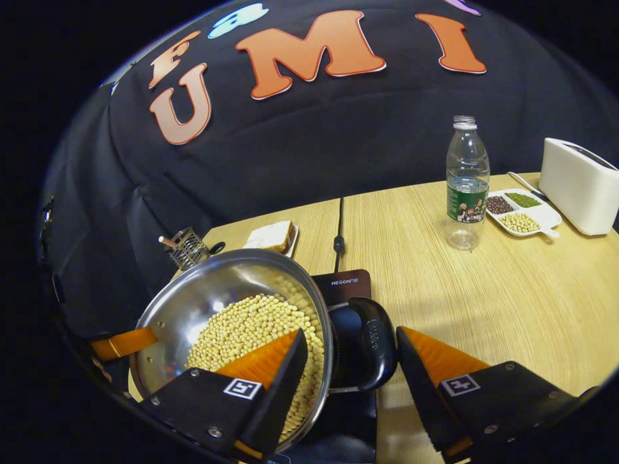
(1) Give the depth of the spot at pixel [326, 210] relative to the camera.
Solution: 529 millimeters
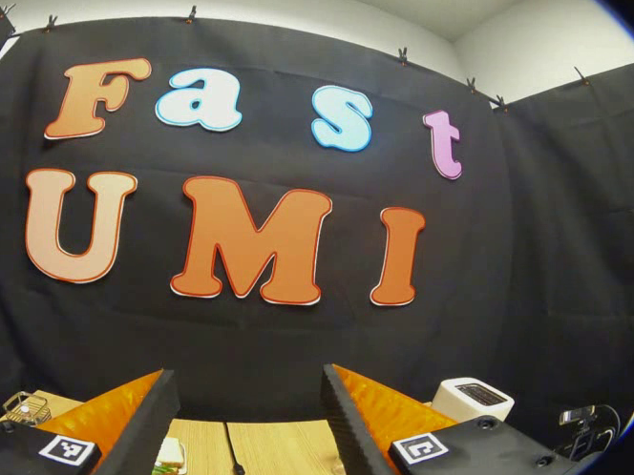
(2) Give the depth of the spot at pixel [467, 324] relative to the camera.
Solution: 894 millimeters
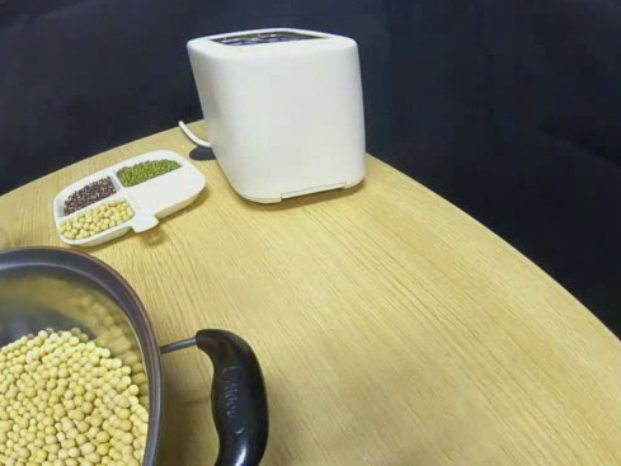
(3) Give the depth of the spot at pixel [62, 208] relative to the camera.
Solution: 381 millimeters
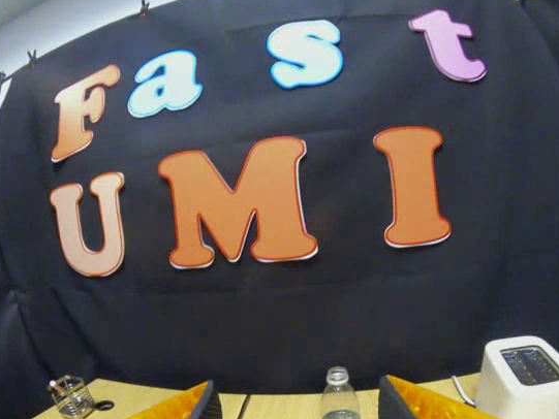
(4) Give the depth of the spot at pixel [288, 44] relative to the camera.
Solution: 746 millimeters
